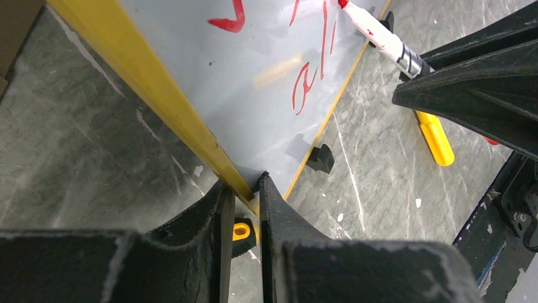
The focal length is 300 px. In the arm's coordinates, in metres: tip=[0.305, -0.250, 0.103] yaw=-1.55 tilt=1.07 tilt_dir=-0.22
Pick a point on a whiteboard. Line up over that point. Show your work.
Whiteboard: pixel (255, 42)
Where the gripper would land: (207, 182)
Offset right in the image: about -0.024 m (measured in the arm's xy plane; from this camera angle, the point appears right of the landing spot)
Offset up in the image: about 0.039 m
Image right, in the arm's axes = (cos(yaw), sin(yaw)) = (cos(-1.55), sin(-1.55)) = (0.021, -1.000)
Image up, in the arm's axes = (-sin(yaw), cos(yaw)) = (1.000, 0.021)
Move = offset right * image right + offset up * image up = -0.024 * (0.021, -1.000) + 0.039 * (1.000, 0.021) = (0.038, 0.025) m
Target = tip + move = (0.305, -0.250) + (0.038, 0.025) = (0.343, -0.225) m
Distance to move = sqrt(0.038^2 + 0.025^2) = 0.045 m
Lined up already (within 0.02 m)? 0.045 >= 0.02, so no
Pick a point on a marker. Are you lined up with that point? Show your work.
Marker: pixel (411, 64)
Where the gripper would land: (207, 182)
Offset right in the image: about 0.069 m
Offset up in the image: about 0.059 m
Image right, in the arm's axes = (cos(yaw), sin(yaw)) = (cos(-1.55), sin(-1.55)) = (0.021, -1.000)
Image up, in the arm's axes = (-sin(yaw), cos(yaw)) = (1.000, 0.021)
Move = offset right * image right + offset up * image up = 0.069 * (0.021, -1.000) + 0.059 * (1.000, 0.021) = (0.060, -0.068) m
Target = tip + move = (0.305, -0.250) + (0.060, -0.068) = (0.365, -0.318) m
Distance to move = sqrt(0.060^2 + (-0.068)^2) = 0.091 m
Lined up (within 0.02 m)? 0.091 >= 0.02, so no
